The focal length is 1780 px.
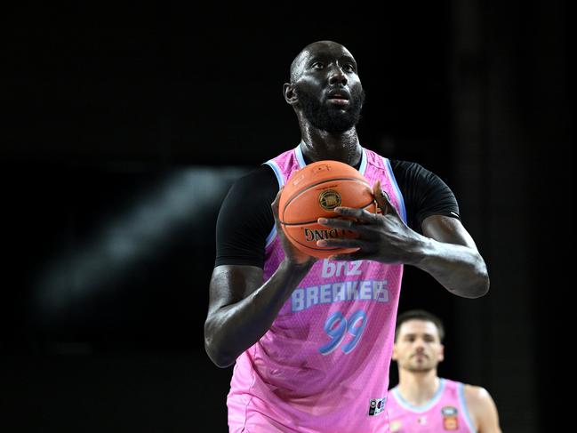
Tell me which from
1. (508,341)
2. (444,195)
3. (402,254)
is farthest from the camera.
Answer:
(508,341)

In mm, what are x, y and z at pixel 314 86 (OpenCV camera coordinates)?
(82, -415, 5707)

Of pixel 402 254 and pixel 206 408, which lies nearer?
pixel 402 254

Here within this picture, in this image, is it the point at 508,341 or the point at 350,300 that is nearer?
the point at 350,300

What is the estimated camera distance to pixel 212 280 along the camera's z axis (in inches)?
213

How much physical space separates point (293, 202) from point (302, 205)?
2.6 inches

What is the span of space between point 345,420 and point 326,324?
0.99 feet

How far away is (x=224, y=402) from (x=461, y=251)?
31.3 ft

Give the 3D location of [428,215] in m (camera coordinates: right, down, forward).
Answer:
(0.42, 0.00, 5.40)

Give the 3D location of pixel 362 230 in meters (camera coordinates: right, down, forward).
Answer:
(0.17, 0.03, 4.13)

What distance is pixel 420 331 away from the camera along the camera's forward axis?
1144 cm

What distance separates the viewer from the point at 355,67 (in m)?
5.81

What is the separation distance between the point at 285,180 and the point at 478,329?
332 inches

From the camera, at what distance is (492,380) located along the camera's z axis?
45.3 ft

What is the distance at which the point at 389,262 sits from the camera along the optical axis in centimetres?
427

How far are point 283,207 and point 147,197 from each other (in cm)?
945

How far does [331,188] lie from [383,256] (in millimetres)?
324

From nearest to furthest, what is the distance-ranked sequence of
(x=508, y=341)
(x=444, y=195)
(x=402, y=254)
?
(x=402, y=254) < (x=444, y=195) < (x=508, y=341)

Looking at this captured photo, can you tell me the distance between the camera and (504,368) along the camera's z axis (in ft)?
45.1

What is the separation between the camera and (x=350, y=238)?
4203 mm

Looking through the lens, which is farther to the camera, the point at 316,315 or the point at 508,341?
the point at 508,341

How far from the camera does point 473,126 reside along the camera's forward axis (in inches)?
550

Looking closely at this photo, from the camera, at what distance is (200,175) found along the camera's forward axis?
46.5ft
